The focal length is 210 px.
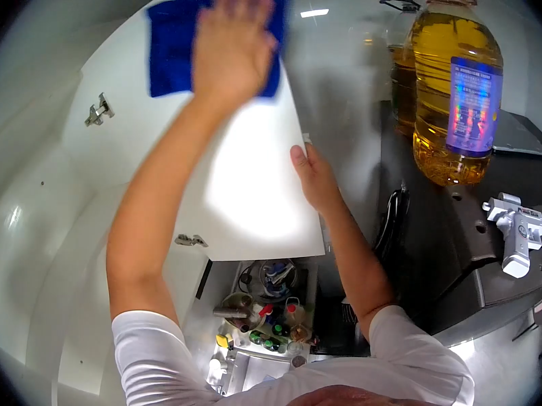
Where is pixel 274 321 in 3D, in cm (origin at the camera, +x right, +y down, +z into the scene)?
(1.6, 71.9, 111.8)

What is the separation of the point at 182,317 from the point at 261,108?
2.017 ft

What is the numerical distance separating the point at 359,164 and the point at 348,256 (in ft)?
1.727

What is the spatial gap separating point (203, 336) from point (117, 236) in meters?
1.178

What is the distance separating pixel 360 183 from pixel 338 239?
55.6 centimetres

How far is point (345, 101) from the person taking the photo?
58.7cm

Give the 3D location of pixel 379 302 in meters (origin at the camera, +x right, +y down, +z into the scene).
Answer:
(0.214, 0.198, 0.339)

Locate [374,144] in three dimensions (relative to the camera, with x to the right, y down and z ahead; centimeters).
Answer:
(38.5, -21.8, 68.9)

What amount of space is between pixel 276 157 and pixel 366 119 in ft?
1.495

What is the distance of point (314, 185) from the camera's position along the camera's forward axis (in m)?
0.349

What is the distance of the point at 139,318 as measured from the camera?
0.561 ft

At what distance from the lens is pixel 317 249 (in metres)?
0.539

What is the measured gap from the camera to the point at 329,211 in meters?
0.358

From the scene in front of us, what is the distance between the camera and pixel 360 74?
507mm

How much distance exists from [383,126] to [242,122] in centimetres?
55.6

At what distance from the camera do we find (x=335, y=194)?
0.359 meters

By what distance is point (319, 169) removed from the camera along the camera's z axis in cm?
35.2

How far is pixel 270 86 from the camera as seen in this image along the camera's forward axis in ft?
0.834
